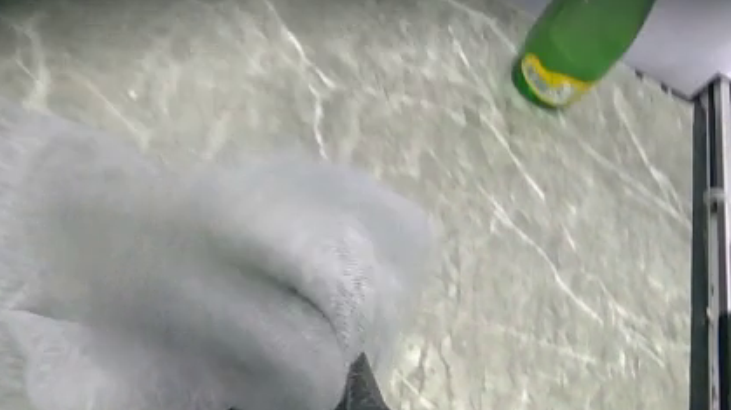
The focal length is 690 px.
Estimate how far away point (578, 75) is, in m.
0.524
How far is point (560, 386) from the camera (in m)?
0.451
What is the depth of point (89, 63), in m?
0.433
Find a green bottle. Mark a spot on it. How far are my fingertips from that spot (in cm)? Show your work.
Where the fingertips would meet: pixel (328, 361), depth ≈ 14.9 cm
Green bottle: pixel (588, 27), depth ≈ 49.6 cm
Ahead = object depth - fingertip depth = 49.6 - 14.9 = 34.7 cm
Right of the fingertips ≈ 17.7 cm
Down from the fingertips ≈ -20.3 cm
Straight-line distance = sqrt(ahead^2 + right^2 + down^2) = sqrt(34.7^2 + 17.7^2 + (-20.3)^2) = 43.9 cm
